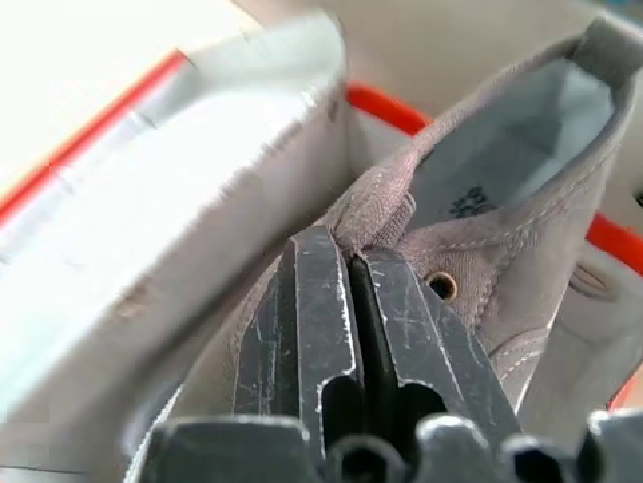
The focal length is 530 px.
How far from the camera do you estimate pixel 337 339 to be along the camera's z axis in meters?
0.07

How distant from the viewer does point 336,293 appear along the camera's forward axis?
0.238 ft

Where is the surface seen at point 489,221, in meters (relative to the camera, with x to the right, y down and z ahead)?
(0.038, -0.005, 0.121)

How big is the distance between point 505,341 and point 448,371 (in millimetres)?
60

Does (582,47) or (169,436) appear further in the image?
(582,47)

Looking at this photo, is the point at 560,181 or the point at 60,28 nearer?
the point at 560,181

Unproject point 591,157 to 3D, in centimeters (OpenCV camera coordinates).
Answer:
(6.5, -2.0, 12.8)

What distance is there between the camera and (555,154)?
0.444ft

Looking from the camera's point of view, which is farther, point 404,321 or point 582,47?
point 582,47

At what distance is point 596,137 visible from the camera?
131mm

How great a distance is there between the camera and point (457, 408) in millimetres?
59

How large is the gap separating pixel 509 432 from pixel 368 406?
1.6cm

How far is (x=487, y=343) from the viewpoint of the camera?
0.385ft

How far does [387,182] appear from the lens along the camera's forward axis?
0.354 feet

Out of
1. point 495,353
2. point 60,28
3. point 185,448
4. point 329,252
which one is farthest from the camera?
point 60,28

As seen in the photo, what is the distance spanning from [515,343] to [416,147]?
0.05 metres

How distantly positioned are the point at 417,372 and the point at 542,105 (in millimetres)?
101

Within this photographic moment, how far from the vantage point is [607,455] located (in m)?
0.05

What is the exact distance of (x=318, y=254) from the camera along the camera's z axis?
0.08 m

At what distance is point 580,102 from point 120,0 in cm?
34.5

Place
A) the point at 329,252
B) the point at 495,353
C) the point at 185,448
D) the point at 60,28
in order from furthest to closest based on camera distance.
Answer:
the point at 60,28, the point at 495,353, the point at 329,252, the point at 185,448

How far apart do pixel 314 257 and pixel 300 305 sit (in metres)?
0.01

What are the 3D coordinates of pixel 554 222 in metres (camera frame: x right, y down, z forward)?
(0.053, -0.004, 0.123)
